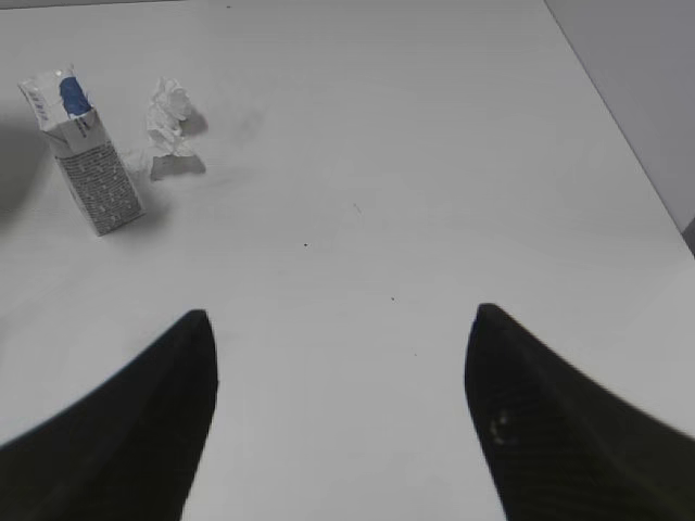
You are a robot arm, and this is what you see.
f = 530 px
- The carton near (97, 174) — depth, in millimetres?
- 372 millimetres.
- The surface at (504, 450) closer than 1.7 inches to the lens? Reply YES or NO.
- NO.
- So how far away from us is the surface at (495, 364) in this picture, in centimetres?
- 10.2 centimetres.
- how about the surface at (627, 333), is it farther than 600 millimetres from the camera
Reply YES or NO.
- NO.
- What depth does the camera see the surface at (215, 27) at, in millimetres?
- 593 millimetres.
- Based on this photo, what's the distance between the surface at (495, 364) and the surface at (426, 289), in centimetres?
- 28.1 centimetres.
